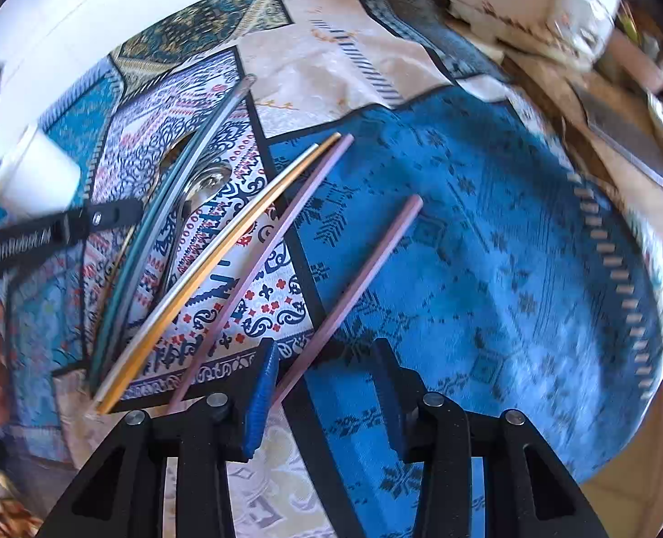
The segment joining the surface at x=341, y=257 and the surface at x=300, y=455 has a length of 10.2cm.
Relative to the camera, the surface at x=152, y=190 is deeper than the surface at x=300, y=455 by 5.9cm.
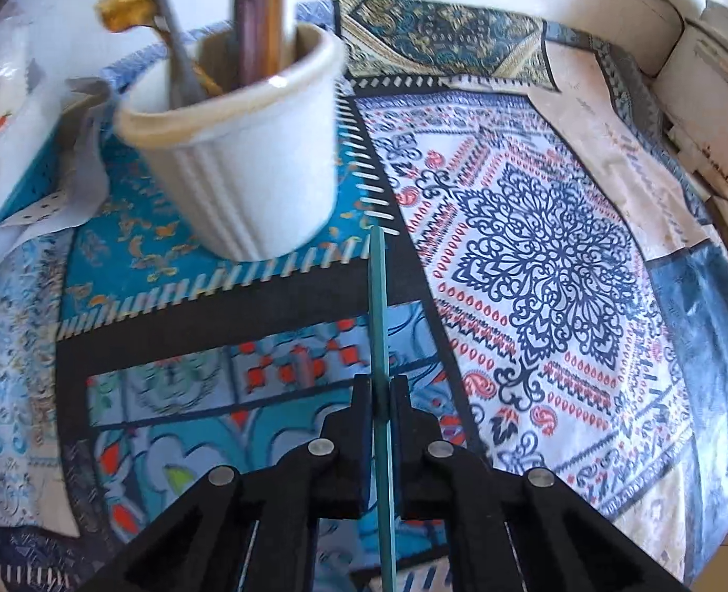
The segment joining the surface at x=265, y=107 and the surface at x=546, y=422 has a length of 17.2cm.
Relative to the camera, the surface at x=644, y=296 is deeper than the surface at x=265, y=107 by 7.9cm.
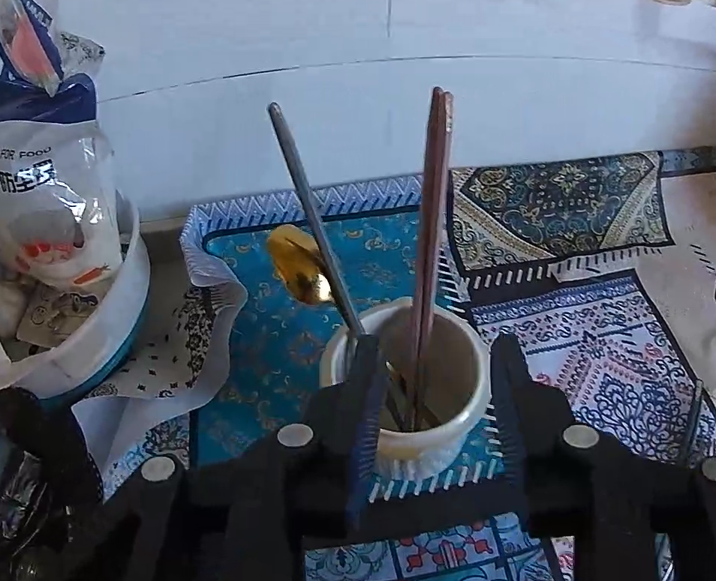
The segment joining the surface at x=68, y=344 and the surface at x=458, y=180 has a length of 34.4cm.
Relative to the camera, the surface at x=458, y=180 is deeper than the surface at x=80, y=8 by 15.4cm.
